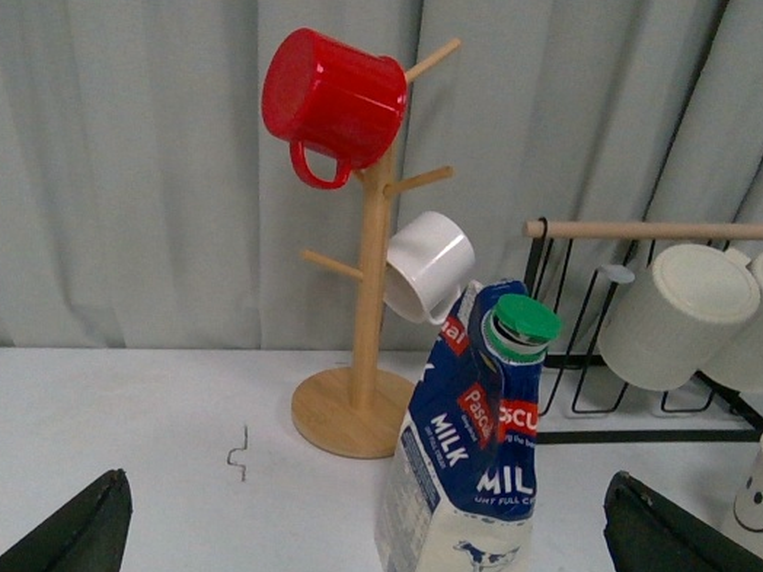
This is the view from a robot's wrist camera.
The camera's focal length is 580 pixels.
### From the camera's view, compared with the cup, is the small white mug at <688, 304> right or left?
right

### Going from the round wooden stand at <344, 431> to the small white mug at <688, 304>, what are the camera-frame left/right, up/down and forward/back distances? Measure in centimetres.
24.1 centimetres to the right, 10.2 centimetres up, 8.9 centimetres back

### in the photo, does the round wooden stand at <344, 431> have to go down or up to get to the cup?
up

